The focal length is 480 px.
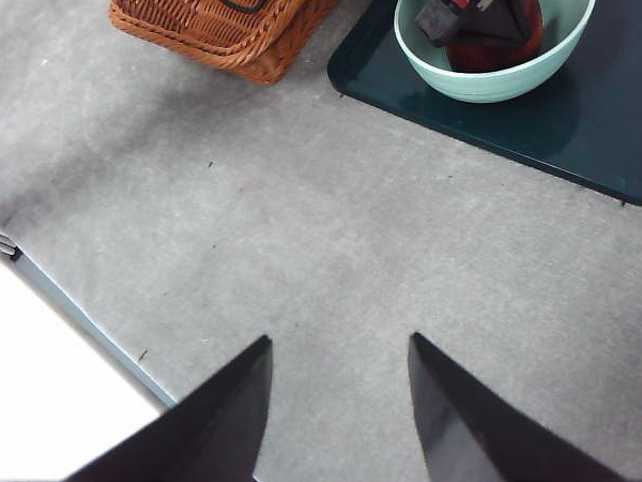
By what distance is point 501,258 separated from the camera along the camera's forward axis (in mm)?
290

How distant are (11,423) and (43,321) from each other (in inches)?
3.03

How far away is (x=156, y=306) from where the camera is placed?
364mm

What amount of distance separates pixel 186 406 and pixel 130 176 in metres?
0.382

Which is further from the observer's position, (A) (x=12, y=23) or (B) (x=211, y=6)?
(A) (x=12, y=23)

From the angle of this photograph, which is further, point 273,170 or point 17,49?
point 17,49

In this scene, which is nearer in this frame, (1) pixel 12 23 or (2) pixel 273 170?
(2) pixel 273 170

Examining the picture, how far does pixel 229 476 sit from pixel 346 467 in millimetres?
203

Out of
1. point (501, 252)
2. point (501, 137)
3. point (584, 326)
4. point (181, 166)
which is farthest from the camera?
point (181, 166)

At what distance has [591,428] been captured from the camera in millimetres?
241

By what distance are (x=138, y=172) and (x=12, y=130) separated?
199 mm

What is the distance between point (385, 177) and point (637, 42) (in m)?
0.188

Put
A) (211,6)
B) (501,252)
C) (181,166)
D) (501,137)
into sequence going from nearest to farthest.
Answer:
1. (501,252)
2. (501,137)
3. (181,166)
4. (211,6)

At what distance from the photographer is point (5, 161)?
1.650 ft

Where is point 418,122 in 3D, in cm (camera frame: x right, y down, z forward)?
(7.1, -8.6, 34.7)

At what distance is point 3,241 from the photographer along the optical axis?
1.488 ft

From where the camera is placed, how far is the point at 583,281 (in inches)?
10.59

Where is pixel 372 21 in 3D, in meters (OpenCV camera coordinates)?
(0.044, -0.185, 0.404)

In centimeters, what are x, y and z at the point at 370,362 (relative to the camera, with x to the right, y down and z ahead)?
(3.0, 7.4, 29.2)

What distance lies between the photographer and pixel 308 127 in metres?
0.384

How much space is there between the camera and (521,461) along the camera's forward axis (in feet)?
0.227

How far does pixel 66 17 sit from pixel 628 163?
609mm

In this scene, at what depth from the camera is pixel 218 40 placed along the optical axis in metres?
0.453
